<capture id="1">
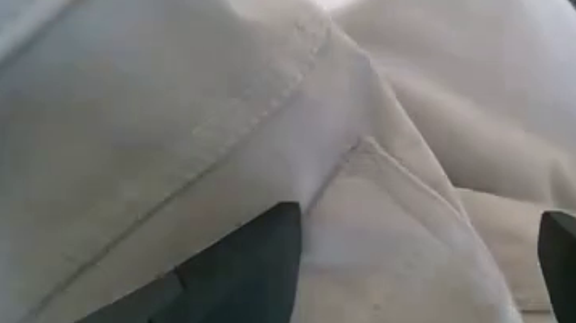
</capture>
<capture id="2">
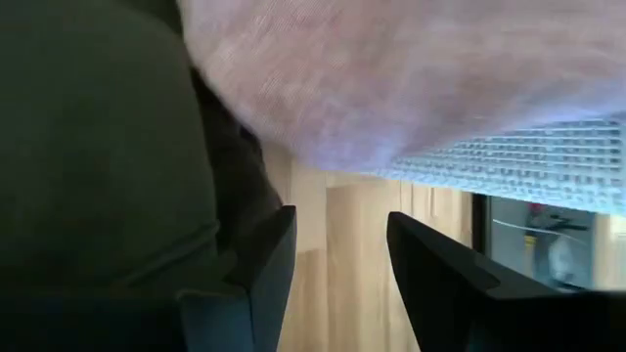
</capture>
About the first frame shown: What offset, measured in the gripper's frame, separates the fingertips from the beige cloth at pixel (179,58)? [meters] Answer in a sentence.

Head 0.052 m left, 0.035 m up and 0.020 m forward.

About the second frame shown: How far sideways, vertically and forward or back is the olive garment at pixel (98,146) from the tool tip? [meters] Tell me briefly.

0.076 m left, 0.030 m up and 0.003 m back, gripper frame.

